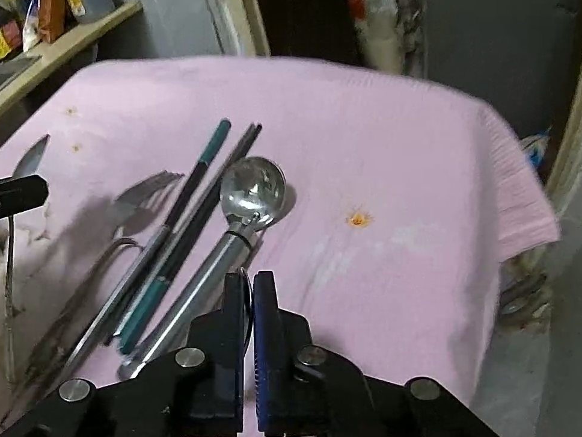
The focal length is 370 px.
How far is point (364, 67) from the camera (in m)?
1.523
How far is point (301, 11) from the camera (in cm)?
137.4
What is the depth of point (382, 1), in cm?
125.4
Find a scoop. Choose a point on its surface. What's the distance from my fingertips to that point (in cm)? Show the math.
Where the fingertips would meet: at (243, 291), depth ≈ 12.9 cm
Scoop: at (253, 183), depth ≈ 21.3 cm
Forward = object depth - fingertip depth = 21.3 - 12.9 = 8.4 cm
Right of the fingertips ≈ 0.6 cm
Down from the fingertips ≈ -3.9 cm
Distance = sqrt(forward^2 + right^2 + down^2) = sqrt(8.4^2 + 0.6^2 + (-3.9)^2) = 9.3 cm
